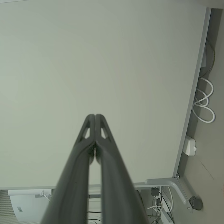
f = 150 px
Query: What's the depth of the spot at column 61, row 51 in this frame?
Result: 57.0 centimetres.
Query: At what distance from the camera does the spot at column 179, row 119 appear?
Result: 76.9 centimetres.
Query: Calculate the distance from the spot at column 61, row 51 to the spot at column 104, row 68.
Result: 17.9 centimetres.
Query: Tell me the distance from the viewpoint to the spot at column 166, row 43.
Result: 60.6 centimetres.
Query: is the spot at column 161, row 175 further away than 200 centimetres from cam
Result: No.
Query: How far is the spot at column 104, row 68 from where the picture was taken?
Result: 61.7 centimetres.
Query: Need the farther of the spot at column 53, row 136 and the spot at column 30, row 92 from the camera.
Result: The spot at column 53, row 136.
